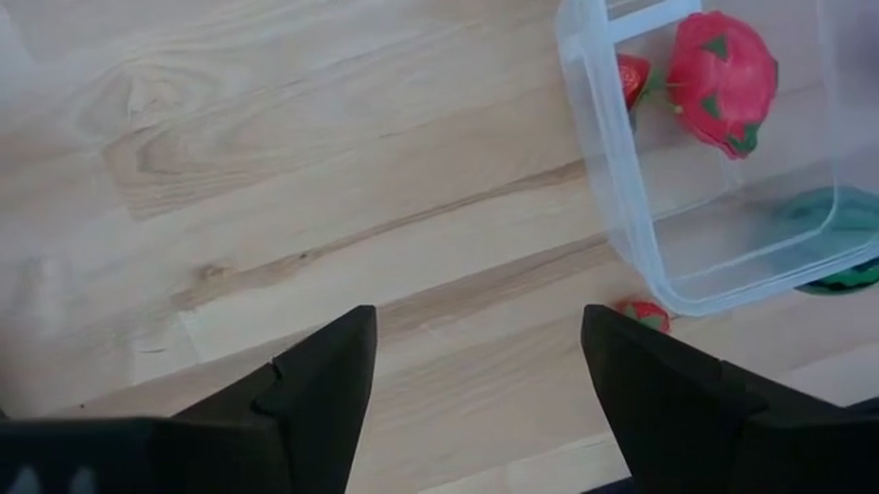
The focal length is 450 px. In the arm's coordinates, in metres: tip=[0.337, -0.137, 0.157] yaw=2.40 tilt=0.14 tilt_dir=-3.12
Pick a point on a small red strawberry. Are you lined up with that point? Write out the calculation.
Small red strawberry: at (639, 308)
Going straight down, the gripper lands at: (433, 216)
Gap right in the image: about 0.124 m
Gap up in the image: about -0.054 m
Image right, in the arm's axes = (cos(yaw), sin(yaw)) = (cos(2.40), sin(2.40)) = (-0.737, 0.675)
Image up, in the arm's axes = (-sin(yaw), cos(yaw)) = (-0.675, -0.737)
Move = gap right * image right + gap up * image up = 0.124 * (-0.737, 0.675) + (-0.054) * (-0.675, -0.737) = (-0.055, 0.123) m
Goal = tip + move = (0.337, -0.137) + (-0.055, 0.123) = (0.282, -0.014) m
Length of the move = sqrt((-0.055)^2 + 0.123^2) = 0.135 m
Lined up (within 0.02 m)? 0.135 >= 0.02, so no
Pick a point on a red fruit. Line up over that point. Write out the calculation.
Red fruit: at (724, 66)
Going straight down, the gripper lands at: (433, 216)
Gap right in the image: about 0.139 m
Gap up in the image: about 0.080 m
Image right, in the arm's axes = (cos(yaw), sin(yaw)) = (cos(2.40), sin(2.40)) = (-0.737, 0.675)
Image up, in the arm's axes = (-sin(yaw), cos(yaw)) = (-0.675, -0.737)
Move = gap right * image right + gap up * image up = 0.139 * (-0.737, 0.675) + 0.080 * (-0.675, -0.737) = (-0.156, 0.035) m
Goal = tip + move = (0.337, -0.137) + (-0.156, 0.035) = (0.181, -0.102) m
Length of the move = sqrt((-0.156)^2 + 0.035^2) = 0.160 m
Lined up before moving (within 0.02 m)? 0.160 >= 0.02, so no
